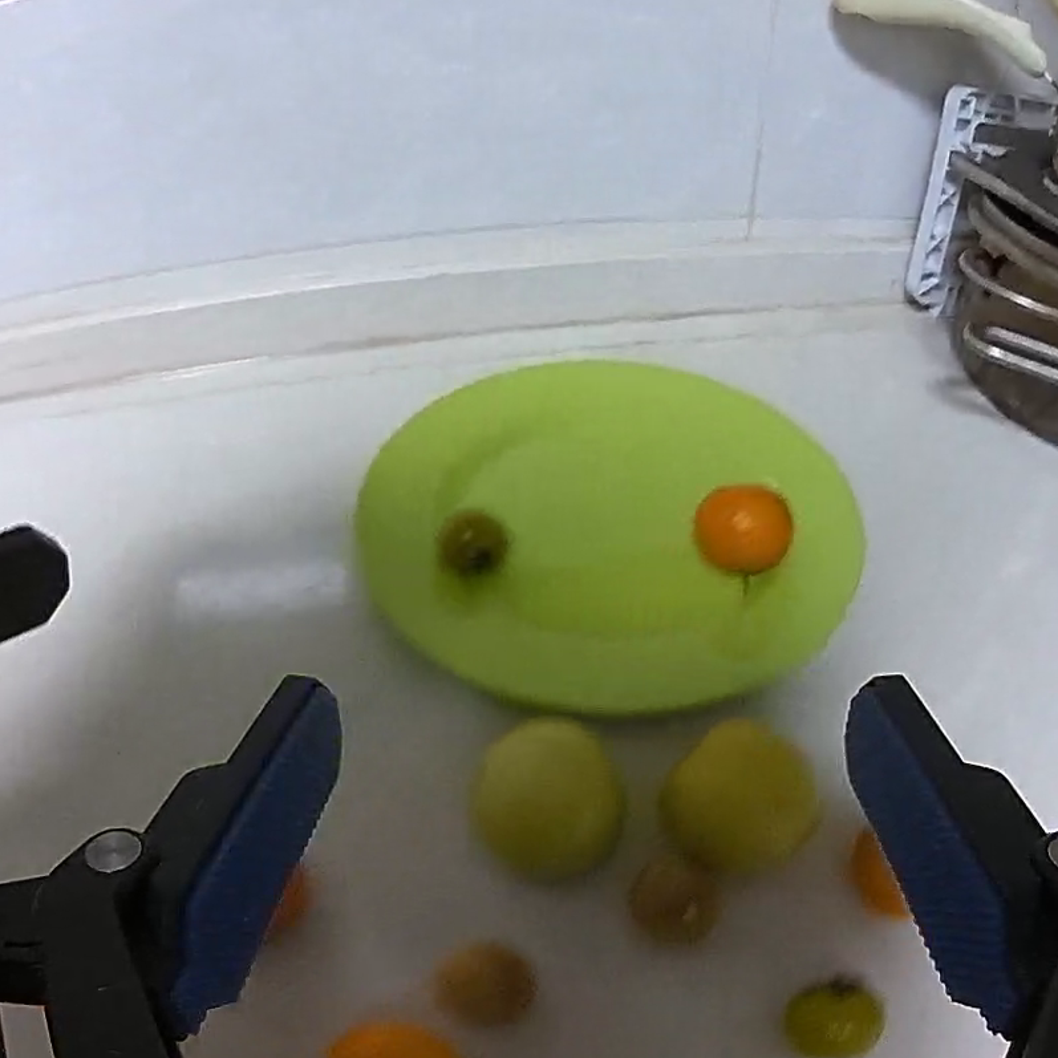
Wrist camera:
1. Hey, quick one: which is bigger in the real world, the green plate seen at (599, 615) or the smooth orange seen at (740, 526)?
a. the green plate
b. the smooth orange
a
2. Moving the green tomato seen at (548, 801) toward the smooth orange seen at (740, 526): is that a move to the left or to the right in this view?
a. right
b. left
a
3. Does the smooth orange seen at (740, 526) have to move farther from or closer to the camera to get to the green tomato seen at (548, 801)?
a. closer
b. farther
a
